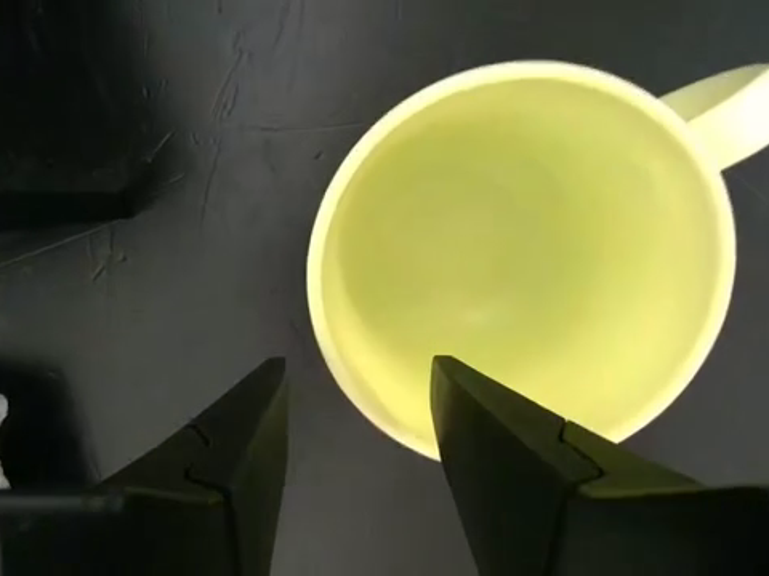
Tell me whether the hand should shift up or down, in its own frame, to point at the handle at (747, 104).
To aim directly at the handle at (747, 104), the end effector must shift, in its own frame, up.
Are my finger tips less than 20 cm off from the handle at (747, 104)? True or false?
true
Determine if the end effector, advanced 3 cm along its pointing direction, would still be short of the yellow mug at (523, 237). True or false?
true
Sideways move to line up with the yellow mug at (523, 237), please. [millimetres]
57 mm to the right to line up with the yellow mug at (523, 237).
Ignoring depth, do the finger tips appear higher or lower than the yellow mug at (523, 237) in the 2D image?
The finger tips are lower in the 2D image.
